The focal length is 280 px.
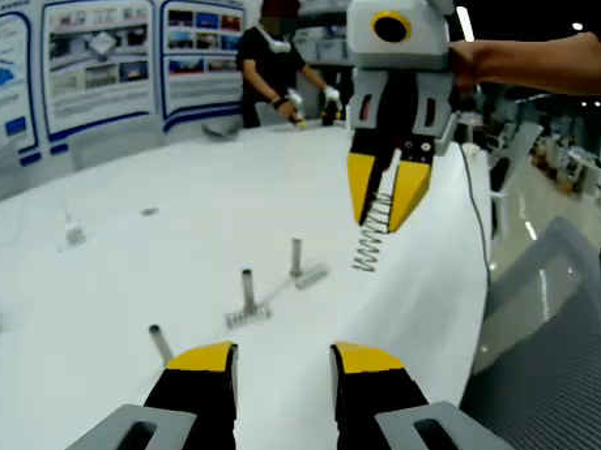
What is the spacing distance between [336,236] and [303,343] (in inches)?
8.89

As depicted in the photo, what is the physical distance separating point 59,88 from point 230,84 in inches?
65.21

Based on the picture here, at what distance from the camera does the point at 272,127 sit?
148.1 centimetres

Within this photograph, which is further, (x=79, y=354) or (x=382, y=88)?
(x=79, y=354)

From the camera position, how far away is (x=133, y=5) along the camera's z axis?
1.34 metres

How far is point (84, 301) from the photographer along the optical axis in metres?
0.28

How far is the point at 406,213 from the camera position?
0.17m

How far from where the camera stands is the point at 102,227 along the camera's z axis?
443 millimetres

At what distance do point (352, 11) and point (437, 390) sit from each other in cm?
33.0

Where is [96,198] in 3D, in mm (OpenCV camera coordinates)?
(-516, -63, 563)

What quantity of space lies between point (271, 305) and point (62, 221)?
524 millimetres

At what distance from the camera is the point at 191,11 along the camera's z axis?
1.76m

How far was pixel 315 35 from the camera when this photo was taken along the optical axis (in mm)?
2427

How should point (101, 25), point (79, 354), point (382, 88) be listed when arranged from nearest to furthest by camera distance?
point (382, 88) < point (79, 354) < point (101, 25)

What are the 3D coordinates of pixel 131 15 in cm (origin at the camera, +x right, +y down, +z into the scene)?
(-126.8, -162.4, 137.1)

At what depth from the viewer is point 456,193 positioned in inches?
26.83

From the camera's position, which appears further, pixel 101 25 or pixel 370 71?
pixel 101 25
